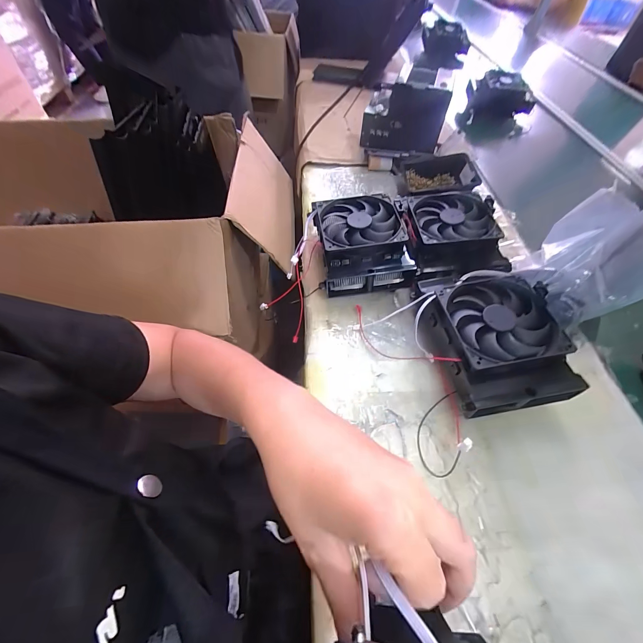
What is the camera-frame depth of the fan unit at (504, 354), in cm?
39.6
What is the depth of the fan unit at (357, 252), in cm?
48.6
